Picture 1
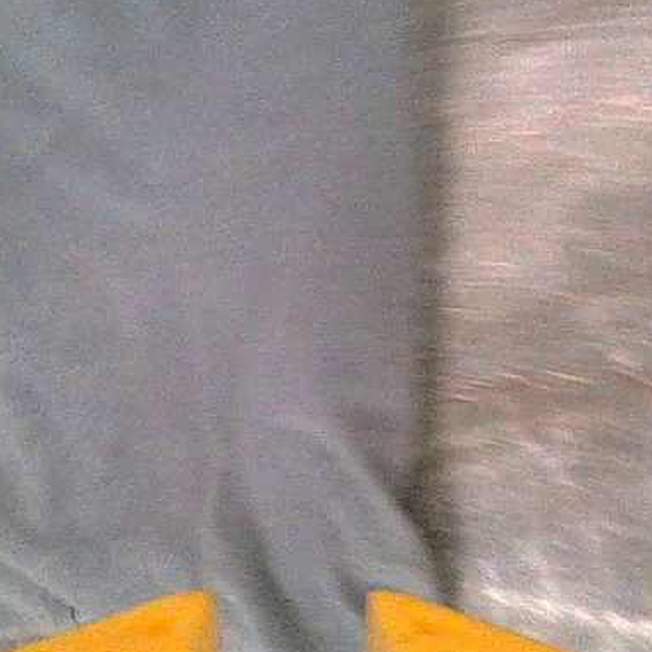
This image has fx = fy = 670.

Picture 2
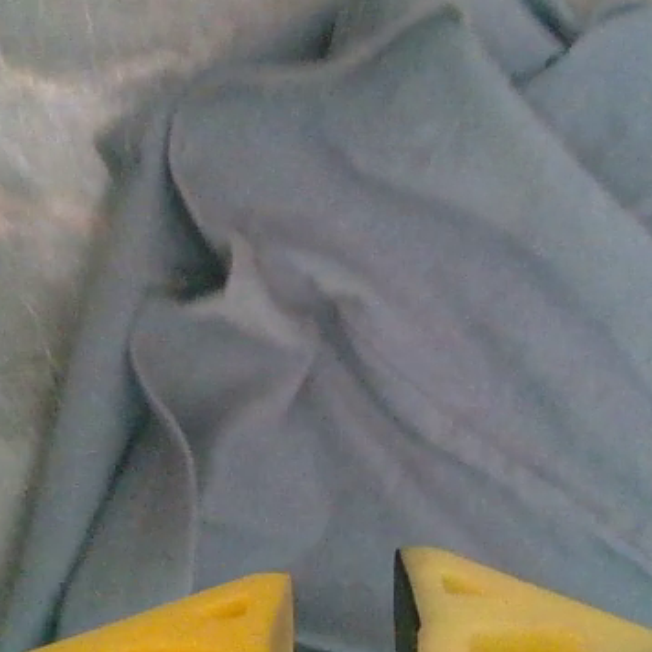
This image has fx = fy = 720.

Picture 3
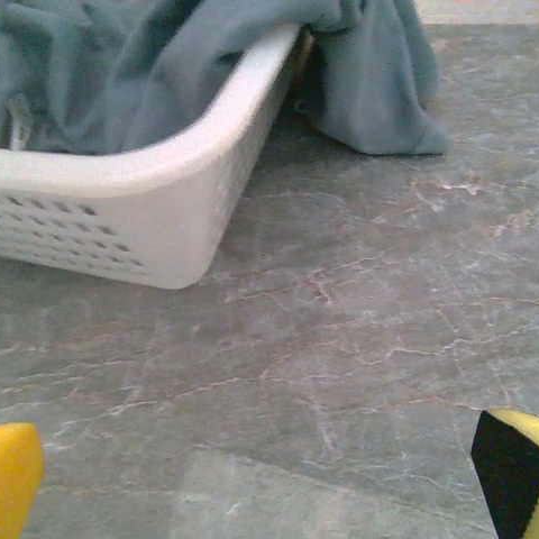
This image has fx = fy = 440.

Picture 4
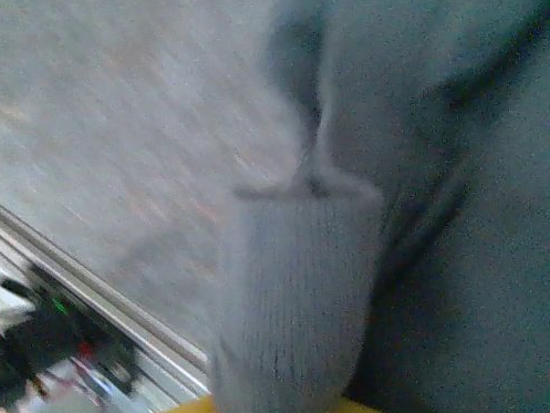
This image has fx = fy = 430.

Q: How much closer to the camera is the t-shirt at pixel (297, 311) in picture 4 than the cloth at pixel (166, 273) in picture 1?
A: 136 mm.
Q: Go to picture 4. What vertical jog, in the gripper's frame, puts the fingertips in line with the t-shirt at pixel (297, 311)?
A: 34 mm up.
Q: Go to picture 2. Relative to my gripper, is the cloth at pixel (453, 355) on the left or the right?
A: Right.
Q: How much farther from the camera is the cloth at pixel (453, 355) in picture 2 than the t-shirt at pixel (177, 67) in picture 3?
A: 37 mm.
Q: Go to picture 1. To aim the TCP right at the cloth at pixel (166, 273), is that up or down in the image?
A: Up.
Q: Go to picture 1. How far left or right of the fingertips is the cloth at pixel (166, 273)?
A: 38 mm left.
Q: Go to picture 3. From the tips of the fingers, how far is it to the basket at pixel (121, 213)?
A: 87 mm.
